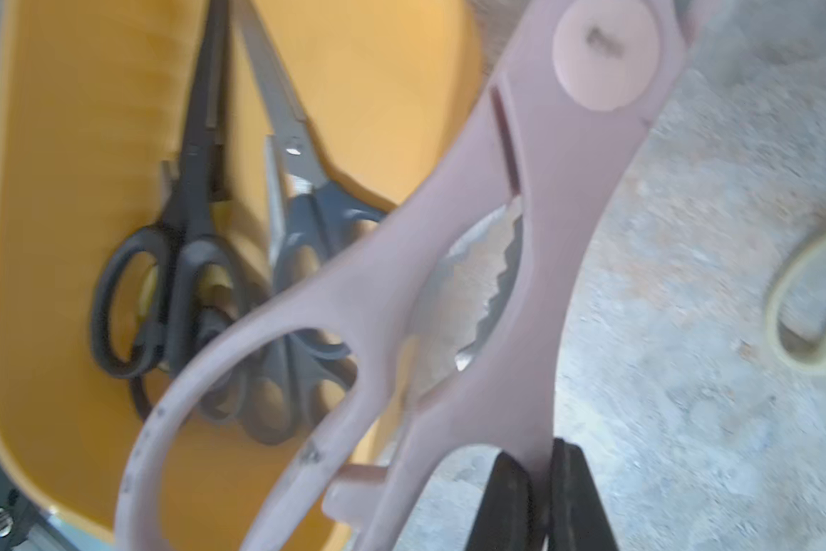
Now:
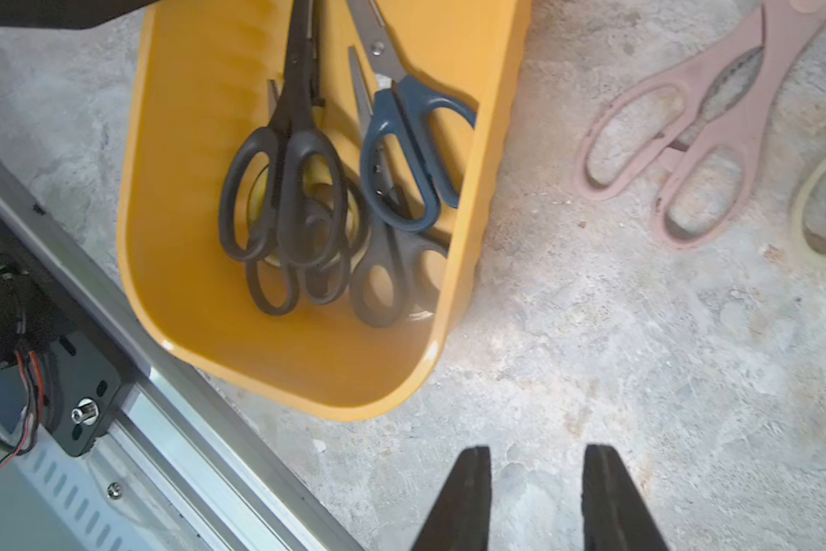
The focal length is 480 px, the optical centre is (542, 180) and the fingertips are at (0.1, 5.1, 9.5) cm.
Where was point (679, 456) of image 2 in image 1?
out of view
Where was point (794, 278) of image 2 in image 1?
[768, 375]
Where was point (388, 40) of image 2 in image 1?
[306, 137]
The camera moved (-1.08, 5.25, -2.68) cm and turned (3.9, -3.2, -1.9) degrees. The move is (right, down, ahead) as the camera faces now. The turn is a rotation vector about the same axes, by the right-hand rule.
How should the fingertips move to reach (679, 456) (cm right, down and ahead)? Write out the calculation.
In image 1: out of view, so can't triangulate
Depth by eye ≈ 22.9 cm
Right of the camera ≈ 6.6 cm
Down from the camera ≈ 12.3 cm
From the fingertips = (right, down, depth) - fingertips = (6.6, 12.3, 22.9) - (0.1, 5.1, 9.5) = (6.5, 7.2, 13.4) cm
Between the fingers? no
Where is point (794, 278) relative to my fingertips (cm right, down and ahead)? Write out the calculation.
In image 1: (768, 375)
Lens distortion: small
With the camera's turn undone = (768, 375) rotated by (-3.9, 3.2, 1.9) degrees = (802, 429)
Shift in y = 429 - 278 = 151 px
Pixels from centre = 429 - 180 = 249 px
Depth = (focal length · move down - pixels from centre · move ahead) / shift = (480 · 5.25 - 249 · (-2.68)) / 151 = (2520 - (-667.32)) / 151 = 3187.32 / 151 = 21.1 cm
Right of the camera ≈ 11.1 cm
Down from the camera ≈ 4.0 cm
From the fingertips = (right, down, depth) - fingertips = (11.1, 4.0, 21.1) - (0.1, 5.1, 9.5) = (11.0, -1.1, 11.6) cm
Between the fingers? no
